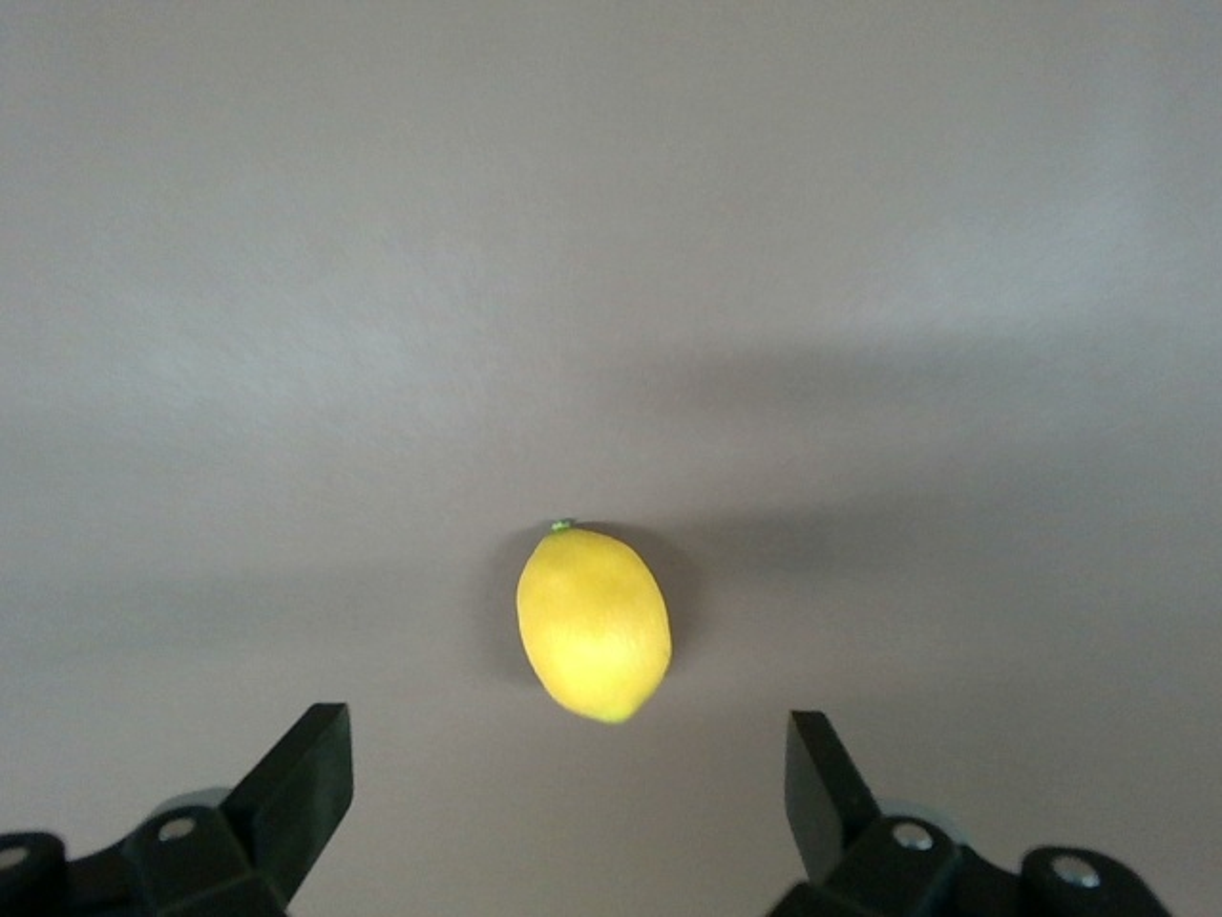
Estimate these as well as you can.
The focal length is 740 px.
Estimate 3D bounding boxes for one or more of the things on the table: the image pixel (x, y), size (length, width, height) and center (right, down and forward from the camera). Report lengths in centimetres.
- yellow lemon: [594, 625]; [7.4, 5.7, 4.4]; [-0.7, 6.4, 30.4] cm

